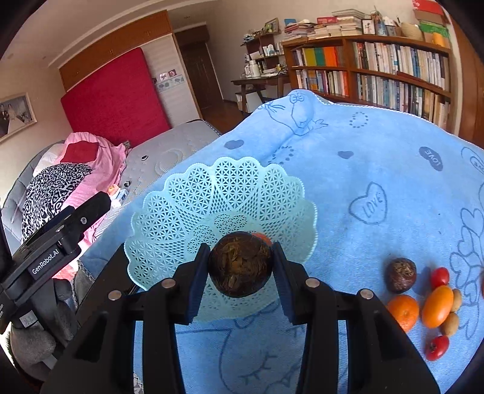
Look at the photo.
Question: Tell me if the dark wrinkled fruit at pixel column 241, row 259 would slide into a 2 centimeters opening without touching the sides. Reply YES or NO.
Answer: NO

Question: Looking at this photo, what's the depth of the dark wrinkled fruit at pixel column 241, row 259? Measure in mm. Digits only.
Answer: 102

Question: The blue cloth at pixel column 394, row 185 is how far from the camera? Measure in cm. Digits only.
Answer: 21.4

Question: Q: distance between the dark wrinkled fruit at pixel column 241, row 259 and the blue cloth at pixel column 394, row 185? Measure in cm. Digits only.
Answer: 26.8

